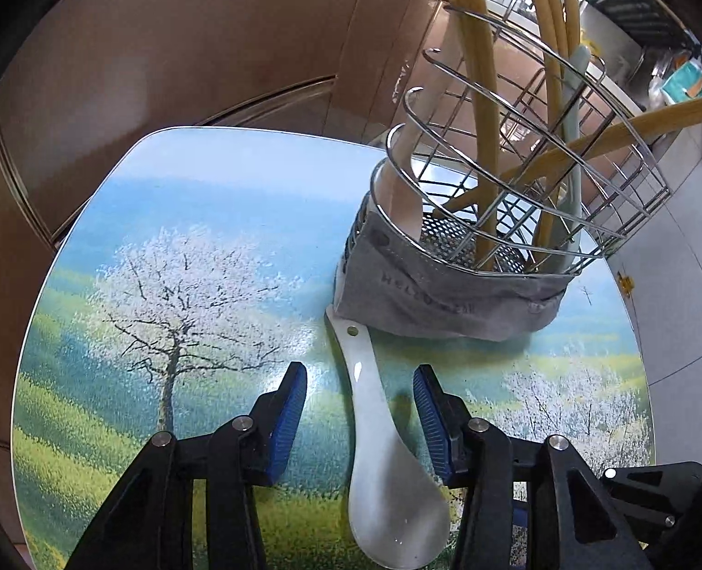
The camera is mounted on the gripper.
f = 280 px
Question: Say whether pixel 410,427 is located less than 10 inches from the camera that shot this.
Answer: yep

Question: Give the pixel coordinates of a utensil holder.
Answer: 446,300

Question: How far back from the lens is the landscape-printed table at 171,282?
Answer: The landscape-printed table at 171,282 sits about 5.3 inches away.

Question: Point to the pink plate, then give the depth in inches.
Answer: I don't see any pink plate in this image.

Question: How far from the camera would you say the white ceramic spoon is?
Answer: Around 4.2 inches.

